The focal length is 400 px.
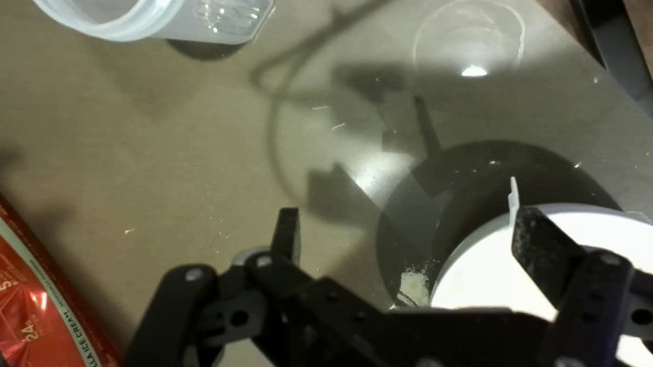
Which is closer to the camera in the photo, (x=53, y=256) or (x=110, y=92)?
(x=110, y=92)

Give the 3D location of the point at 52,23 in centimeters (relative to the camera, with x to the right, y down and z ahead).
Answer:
(-24.2, -14.2, 35.5)

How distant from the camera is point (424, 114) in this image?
0.284 metres

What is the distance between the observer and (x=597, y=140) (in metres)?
0.257

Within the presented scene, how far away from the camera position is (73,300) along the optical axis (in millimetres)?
400

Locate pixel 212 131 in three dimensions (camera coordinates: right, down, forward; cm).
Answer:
(-9.5, -4.3, 33.4)

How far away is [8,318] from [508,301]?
403mm

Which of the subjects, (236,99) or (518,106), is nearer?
(518,106)

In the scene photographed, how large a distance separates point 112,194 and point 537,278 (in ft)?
1.198

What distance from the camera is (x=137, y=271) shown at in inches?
15.26

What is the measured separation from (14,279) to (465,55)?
42.1cm

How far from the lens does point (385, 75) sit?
0.285m

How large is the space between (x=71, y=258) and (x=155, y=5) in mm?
326

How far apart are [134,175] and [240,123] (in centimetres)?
12.0

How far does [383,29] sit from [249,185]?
0.162 meters

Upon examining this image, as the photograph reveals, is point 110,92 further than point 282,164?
Yes

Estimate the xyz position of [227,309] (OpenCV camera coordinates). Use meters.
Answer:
(-0.028, 0.035, 0.112)

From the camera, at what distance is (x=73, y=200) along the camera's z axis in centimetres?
39.1

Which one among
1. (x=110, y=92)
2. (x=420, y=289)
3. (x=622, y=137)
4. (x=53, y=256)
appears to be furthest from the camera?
(x=53, y=256)

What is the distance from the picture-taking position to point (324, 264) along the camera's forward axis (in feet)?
1.090

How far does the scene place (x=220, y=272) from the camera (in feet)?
1.188

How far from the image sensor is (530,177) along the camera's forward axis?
0.897 ft

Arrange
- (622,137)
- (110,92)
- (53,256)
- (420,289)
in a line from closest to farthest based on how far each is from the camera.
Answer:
(622,137) < (420,289) < (110,92) < (53,256)
